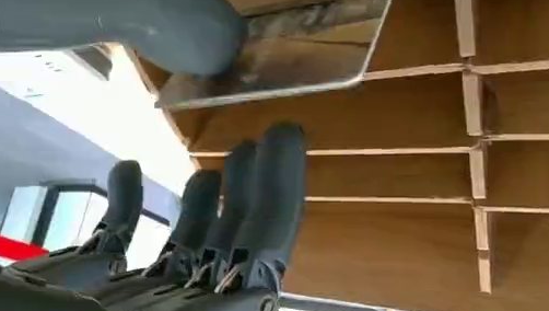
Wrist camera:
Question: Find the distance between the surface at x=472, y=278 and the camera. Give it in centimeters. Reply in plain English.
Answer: The camera sees the surface at x=472, y=278 at a depth of 20.2 centimeters.

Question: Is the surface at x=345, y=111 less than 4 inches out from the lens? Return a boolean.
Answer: false

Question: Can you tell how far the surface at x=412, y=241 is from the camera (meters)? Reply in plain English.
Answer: From the viewpoint of this photo, the surface at x=412, y=241 is 0.221 meters away.

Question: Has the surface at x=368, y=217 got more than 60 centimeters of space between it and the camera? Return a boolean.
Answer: false

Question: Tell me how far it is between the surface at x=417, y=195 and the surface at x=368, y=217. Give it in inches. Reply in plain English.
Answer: The actual distance between the surface at x=417, y=195 and the surface at x=368, y=217 is close to 2.4 inches.

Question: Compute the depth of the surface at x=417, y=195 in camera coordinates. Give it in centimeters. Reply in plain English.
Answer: The surface at x=417, y=195 is at a depth of 17.6 centimeters.

